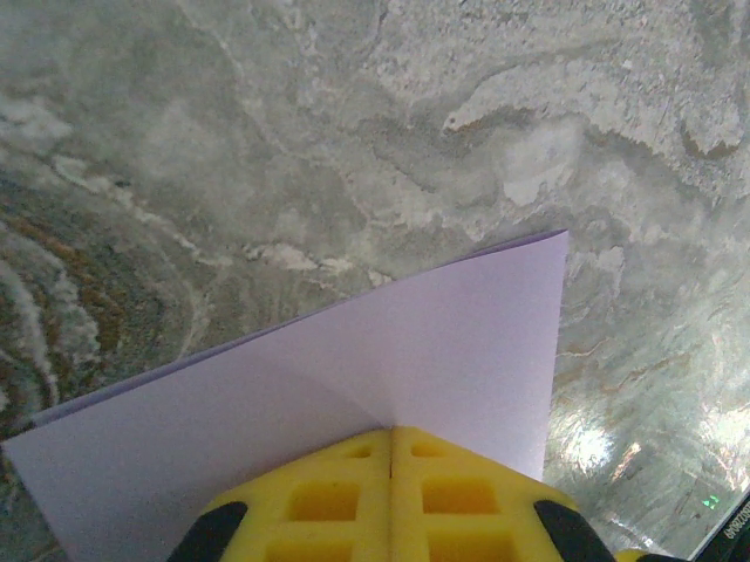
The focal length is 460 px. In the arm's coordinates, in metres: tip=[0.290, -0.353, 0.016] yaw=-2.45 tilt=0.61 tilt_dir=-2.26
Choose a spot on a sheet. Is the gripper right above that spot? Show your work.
Sheet: at (410, 340)
Going straight down, the gripper lands at: (385, 452)
Error right in the image ≈ 0.005 m
Error up in the image ≈ 0.025 m
Image right, in the arm's axes = (cos(yaw), sin(yaw)) = (cos(-2.45), sin(-2.45)) = (-0.770, -0.638)
Image up, in the arm's axes = (-sin(yaw), cos(yaw)) = (0.638, -0.770)
Move = error right · image right + error up · image up = 0.005 · (-0.770, -0.638) + 0.025 · (0.638, -0.770) = (0.012, -0.022) m
Target = tip + move = (0.290, -0.353) + (0.012, -0.022) = (0.302, -0.375) m
Length of the move = √(0.012² + (-0.022)²) = 0.025 m
Lined up (within 0.02 m)? 0.025 ≥ 0.02, so no
